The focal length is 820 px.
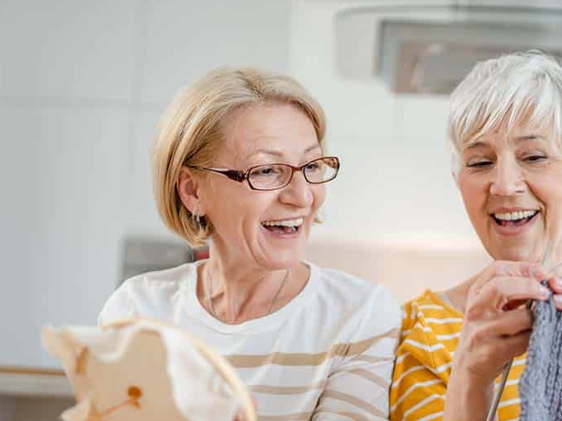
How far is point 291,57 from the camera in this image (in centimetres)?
341

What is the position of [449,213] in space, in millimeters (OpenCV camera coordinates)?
(700, 12, 3373)

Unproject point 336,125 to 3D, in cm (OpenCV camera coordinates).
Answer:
(24, -36, 347)

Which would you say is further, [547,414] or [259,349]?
[259,349]

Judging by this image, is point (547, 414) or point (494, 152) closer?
point (547, 414)

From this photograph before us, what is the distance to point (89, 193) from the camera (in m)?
3.37

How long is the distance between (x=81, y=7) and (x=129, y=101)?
0.45m

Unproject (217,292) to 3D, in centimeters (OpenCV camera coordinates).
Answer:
(-9, 11, 113)

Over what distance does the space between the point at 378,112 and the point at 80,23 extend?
1.28 meters

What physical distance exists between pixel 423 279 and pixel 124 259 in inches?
49.1

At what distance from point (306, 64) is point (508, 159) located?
2.55 metres

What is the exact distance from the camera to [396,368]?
1087mm

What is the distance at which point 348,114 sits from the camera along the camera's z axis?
3.47 m

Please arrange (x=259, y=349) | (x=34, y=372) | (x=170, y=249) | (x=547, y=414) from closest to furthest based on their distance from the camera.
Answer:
(x=547, y=414) < (x=259, y=349) < (x=34, y=372) < (x=170, y=249)

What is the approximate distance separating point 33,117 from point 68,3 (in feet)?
1.65

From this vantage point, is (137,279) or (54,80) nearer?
(137,279)

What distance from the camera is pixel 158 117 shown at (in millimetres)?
3387

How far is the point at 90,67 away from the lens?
344 centimetres

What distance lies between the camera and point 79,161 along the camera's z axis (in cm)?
339

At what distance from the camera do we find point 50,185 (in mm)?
3383

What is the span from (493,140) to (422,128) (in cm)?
241

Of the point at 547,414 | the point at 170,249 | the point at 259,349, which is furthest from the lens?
the point at 170,249

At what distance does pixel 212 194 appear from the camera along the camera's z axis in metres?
1.07
